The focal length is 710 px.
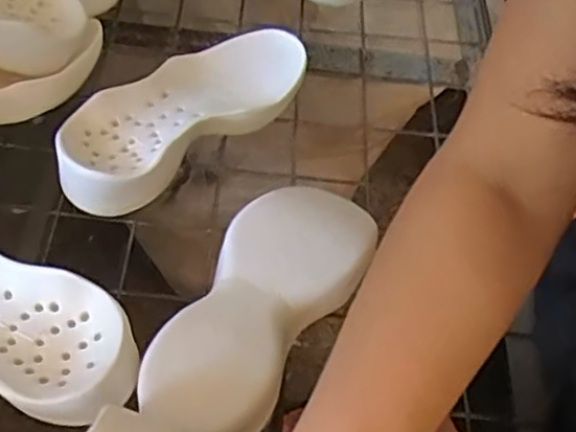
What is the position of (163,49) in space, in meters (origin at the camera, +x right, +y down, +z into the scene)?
(-0.127, -0.168, 0.708)

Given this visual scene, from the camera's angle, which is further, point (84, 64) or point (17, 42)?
point (84, 64)

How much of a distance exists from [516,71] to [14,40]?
0.406m

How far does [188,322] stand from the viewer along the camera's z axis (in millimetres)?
491

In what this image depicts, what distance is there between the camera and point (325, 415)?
0.308 meters

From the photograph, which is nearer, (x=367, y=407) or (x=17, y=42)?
(x=367, y=407)

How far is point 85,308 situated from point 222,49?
309 millimetres

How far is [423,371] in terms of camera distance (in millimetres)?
310

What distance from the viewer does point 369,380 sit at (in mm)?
308

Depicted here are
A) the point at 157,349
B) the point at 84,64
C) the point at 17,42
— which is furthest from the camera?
the point at 84,64

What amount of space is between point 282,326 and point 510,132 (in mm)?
247

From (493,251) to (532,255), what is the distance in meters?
0.021

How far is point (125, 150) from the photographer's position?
589 millimetres

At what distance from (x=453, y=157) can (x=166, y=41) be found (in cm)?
45.5

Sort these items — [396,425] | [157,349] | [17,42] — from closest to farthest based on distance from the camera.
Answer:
[396,425], [157,349], [17,42]

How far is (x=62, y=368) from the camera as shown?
1.556 ft

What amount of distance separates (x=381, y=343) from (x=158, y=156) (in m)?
0.317

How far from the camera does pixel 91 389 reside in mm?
450

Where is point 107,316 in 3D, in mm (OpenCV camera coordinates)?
(-125, 69, 480)

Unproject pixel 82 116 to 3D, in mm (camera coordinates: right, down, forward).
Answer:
(-175, -84, 583)

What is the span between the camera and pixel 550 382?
49.1 centimetres

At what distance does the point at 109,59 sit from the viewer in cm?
67.3
